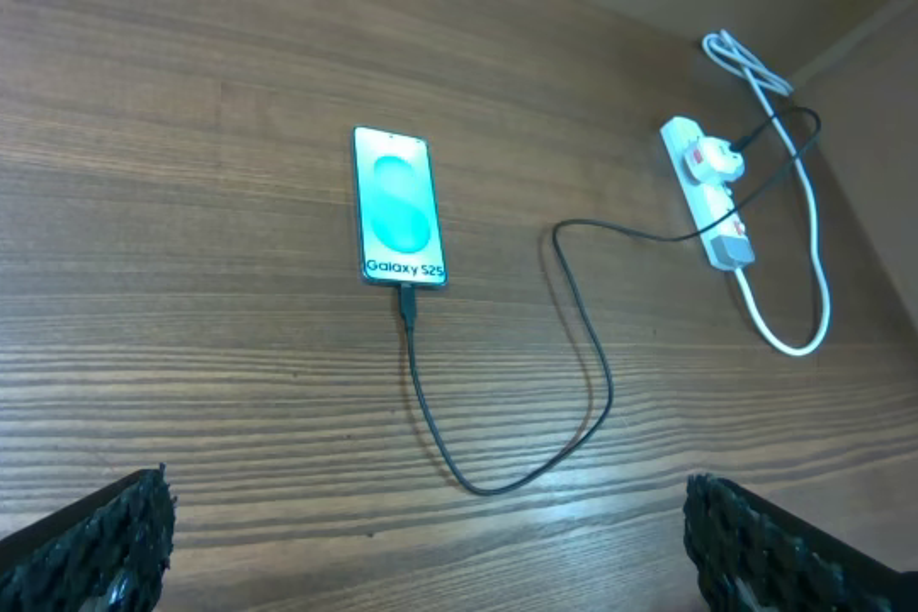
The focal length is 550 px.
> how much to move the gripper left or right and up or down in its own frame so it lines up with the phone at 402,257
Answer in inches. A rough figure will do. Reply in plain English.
Aligning the claw with the phone at 402,257 in the gripper frame takes 1 in left and 3 in down.
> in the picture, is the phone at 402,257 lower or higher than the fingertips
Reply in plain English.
In the picture, the phone at 402,257 appears higher than the fingertips.
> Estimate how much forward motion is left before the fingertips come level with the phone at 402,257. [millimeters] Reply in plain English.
The approach-axis offset between the TCP and the phone at 402,257 is 331 mm.
